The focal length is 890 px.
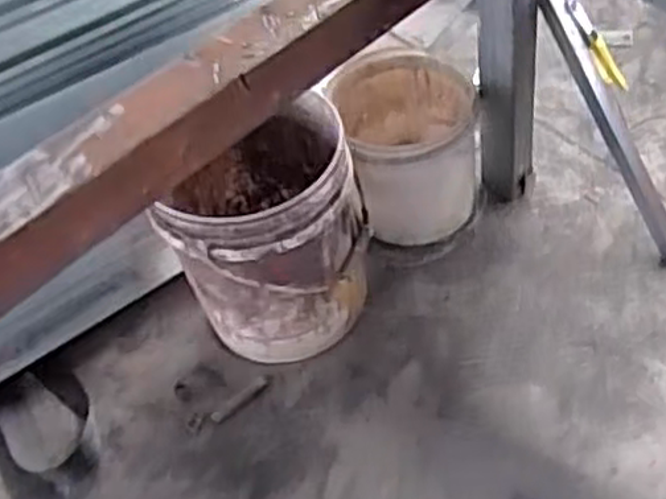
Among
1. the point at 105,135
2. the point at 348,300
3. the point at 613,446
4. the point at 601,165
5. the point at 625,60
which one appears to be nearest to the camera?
the point at 105,135

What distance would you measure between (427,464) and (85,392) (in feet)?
1.904

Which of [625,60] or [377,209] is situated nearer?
[377,209]

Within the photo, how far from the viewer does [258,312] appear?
140.6 centimetres

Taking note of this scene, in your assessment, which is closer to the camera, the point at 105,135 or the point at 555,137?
the point at 105,135

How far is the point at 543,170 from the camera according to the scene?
1.709m

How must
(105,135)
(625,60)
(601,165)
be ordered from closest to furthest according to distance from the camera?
(105,135) → (601,165) → (625,60)

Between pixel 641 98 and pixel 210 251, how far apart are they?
985mm

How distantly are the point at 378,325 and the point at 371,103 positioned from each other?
422 millimetres

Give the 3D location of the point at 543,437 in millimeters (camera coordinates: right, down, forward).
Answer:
(323, 288, 1343)

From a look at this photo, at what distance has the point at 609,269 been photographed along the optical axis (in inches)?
59.66

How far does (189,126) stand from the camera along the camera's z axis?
3.117ft

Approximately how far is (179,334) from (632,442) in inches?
30.60

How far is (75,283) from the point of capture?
1.552 meters

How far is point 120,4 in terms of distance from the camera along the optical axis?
2033 mm

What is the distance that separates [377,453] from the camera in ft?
4.555

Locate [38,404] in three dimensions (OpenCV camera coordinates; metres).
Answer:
(-0.463, 0.247, 1.547)

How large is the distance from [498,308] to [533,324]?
7.0 centimetres

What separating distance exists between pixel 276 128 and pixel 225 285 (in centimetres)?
29.0

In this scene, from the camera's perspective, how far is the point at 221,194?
159.3cm

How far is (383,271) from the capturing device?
164.6cm

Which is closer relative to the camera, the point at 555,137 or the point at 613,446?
the point at 613,446

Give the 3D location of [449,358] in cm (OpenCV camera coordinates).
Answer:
(19.7, 18.1, 147.8)
